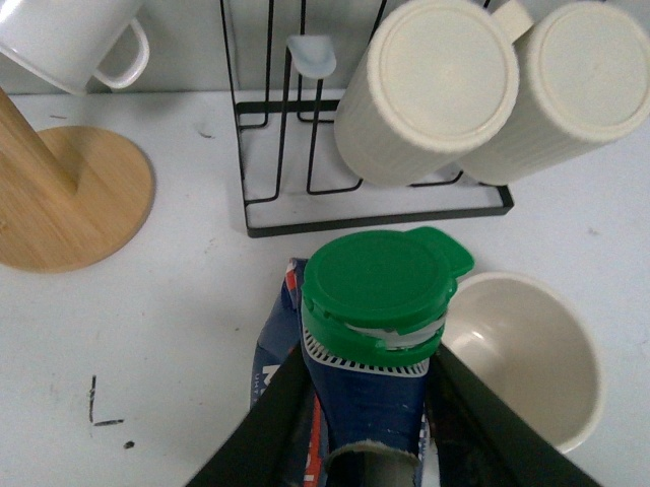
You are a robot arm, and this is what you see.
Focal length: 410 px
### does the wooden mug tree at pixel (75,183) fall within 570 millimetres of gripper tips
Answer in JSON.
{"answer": true}

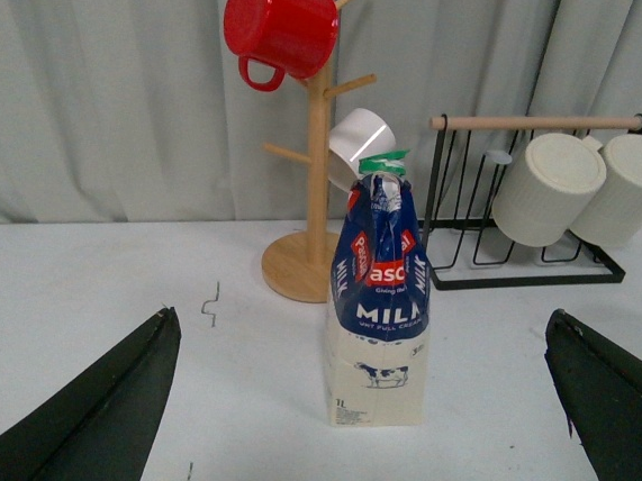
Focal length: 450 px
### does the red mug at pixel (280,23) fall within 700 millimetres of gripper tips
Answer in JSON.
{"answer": true}

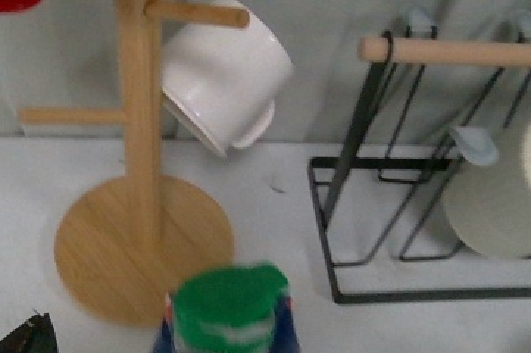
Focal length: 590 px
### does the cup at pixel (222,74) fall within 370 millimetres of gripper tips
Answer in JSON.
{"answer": true}

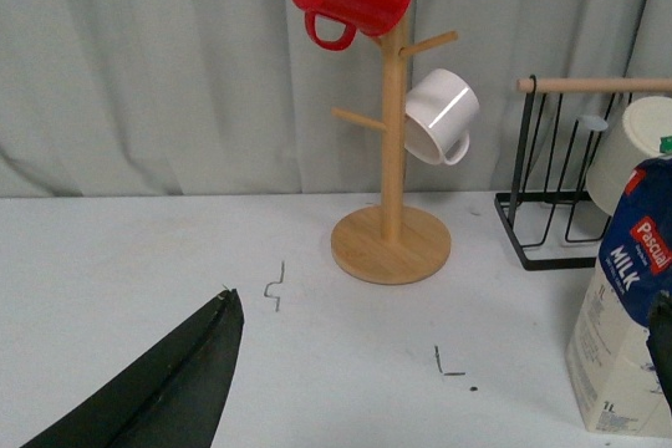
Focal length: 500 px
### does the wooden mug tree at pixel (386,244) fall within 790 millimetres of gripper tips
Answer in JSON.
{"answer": true}

